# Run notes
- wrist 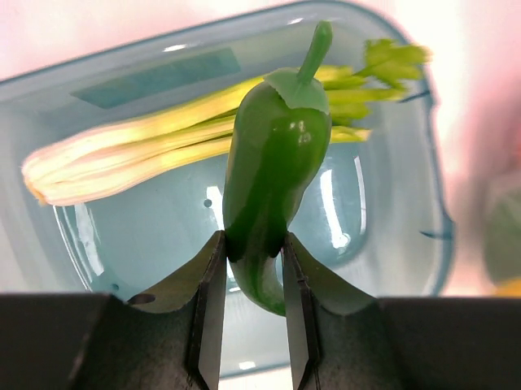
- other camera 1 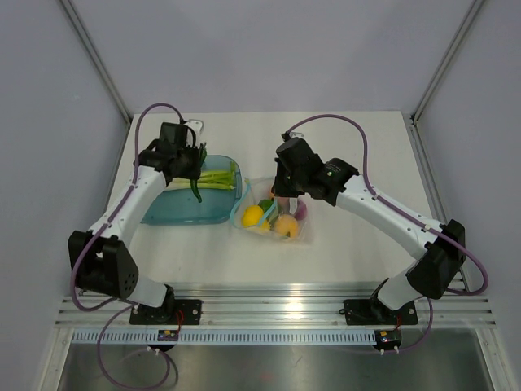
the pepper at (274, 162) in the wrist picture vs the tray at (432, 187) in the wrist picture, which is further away The tray
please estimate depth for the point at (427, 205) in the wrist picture ~23 cm
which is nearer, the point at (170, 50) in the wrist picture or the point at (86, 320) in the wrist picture The point at (86, 320) in the wrist picture
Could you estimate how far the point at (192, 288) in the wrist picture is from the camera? ~8 cm
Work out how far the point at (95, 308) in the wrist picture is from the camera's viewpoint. ~3 cm
